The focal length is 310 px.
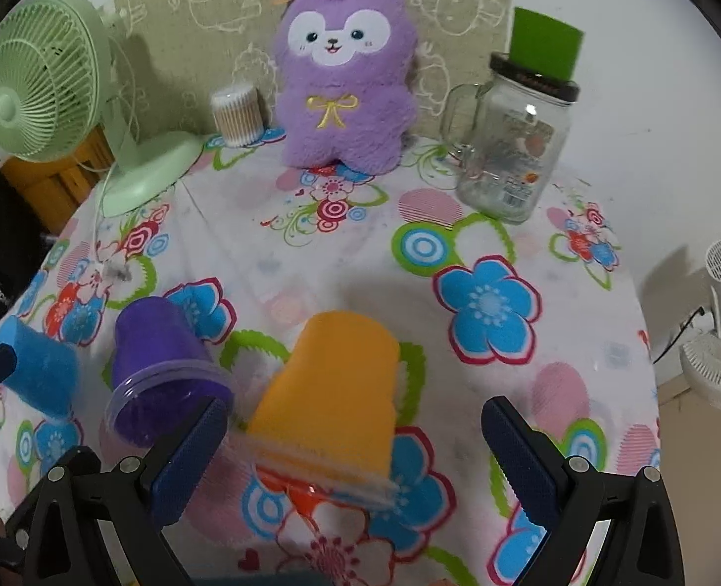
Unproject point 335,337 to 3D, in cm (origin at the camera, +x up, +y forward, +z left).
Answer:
(-2.0, 14.0, 1.2)

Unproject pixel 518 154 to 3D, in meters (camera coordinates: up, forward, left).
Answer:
(0.106, 0.191, -0.119)

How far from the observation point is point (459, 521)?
0.127 m

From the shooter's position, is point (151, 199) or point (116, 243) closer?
point (116, 243)

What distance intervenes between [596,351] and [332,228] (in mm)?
235

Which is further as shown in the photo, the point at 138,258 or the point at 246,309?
the point at 138,258

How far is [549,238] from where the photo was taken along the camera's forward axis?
0.798 feet

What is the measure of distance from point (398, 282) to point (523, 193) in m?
0.130

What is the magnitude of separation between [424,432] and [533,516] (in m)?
0.100

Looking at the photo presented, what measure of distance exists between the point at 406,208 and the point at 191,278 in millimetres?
190

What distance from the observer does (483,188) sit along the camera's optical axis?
0.771 feet

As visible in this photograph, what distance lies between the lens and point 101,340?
0.187 meters

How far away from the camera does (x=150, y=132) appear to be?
14.09 inches

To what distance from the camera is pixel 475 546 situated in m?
0.117

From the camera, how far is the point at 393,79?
22.1 cm

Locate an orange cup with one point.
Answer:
(336,389)

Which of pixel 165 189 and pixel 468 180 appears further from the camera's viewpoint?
pixel 165 189

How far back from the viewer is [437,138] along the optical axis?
0.334 meters
